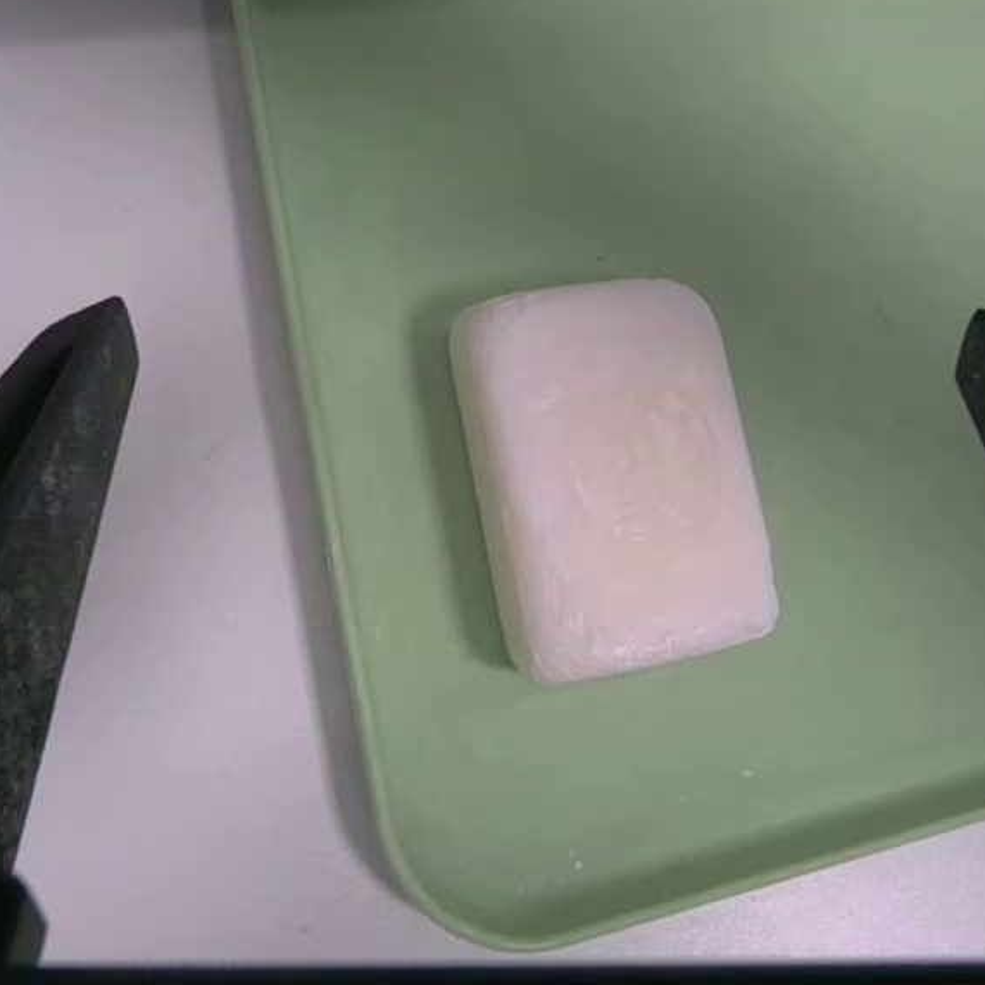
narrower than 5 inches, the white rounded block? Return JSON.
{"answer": true}
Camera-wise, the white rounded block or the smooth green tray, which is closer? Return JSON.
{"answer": "white rounded block"}
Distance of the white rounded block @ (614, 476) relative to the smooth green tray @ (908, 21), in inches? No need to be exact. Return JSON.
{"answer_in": 7}
